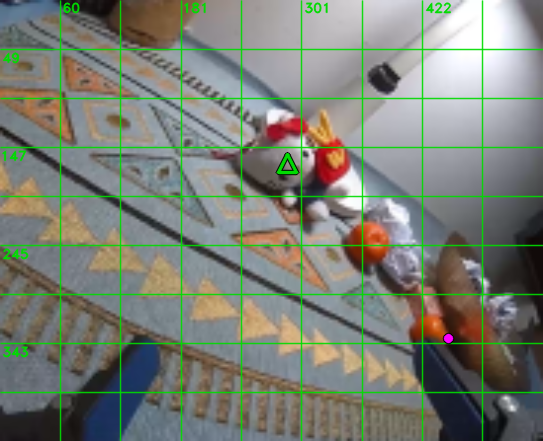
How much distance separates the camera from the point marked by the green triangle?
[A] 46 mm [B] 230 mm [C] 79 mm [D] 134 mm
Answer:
[B] 230 mm
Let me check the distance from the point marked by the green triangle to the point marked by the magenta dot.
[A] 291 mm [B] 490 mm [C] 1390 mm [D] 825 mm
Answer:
[A] 291 mm
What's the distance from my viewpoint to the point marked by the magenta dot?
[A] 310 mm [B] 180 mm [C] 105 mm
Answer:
[A] 310 mm
